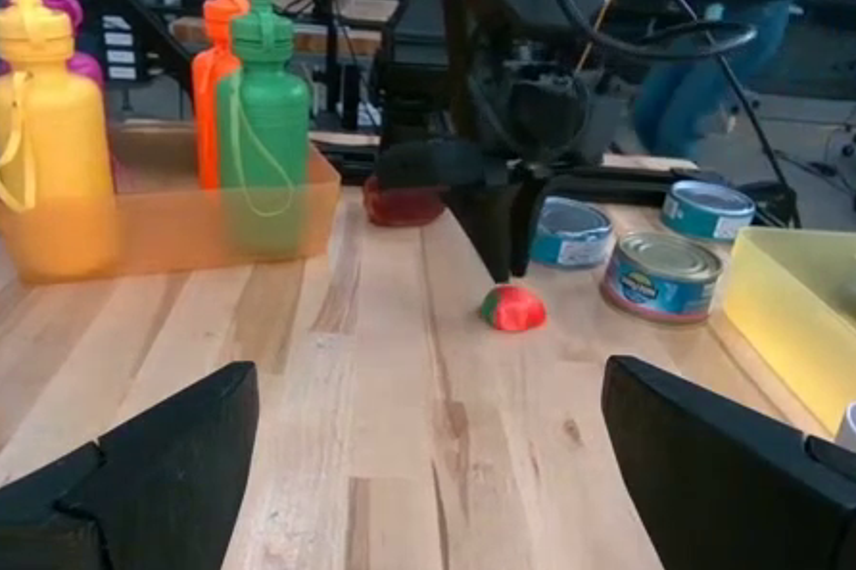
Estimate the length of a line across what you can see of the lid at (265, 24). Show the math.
Real span ≈ 4.3 cm
Edge pixels: (231, 24), (290, 24)
Apparent span = 290 - 231 = 59 px
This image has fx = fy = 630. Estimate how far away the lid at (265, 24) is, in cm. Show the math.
Distance from the camera = focal length * real span / apparent span = 630 * 4.3 / 59 = 45.9 cm
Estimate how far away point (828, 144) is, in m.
3.92
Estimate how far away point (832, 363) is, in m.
0.38
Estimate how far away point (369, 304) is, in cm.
46.9
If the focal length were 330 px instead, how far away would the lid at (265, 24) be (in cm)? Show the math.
Distance from the camera = focal length * real span / apparent span = 330 * 4.3 / 59 = 24.1 cm
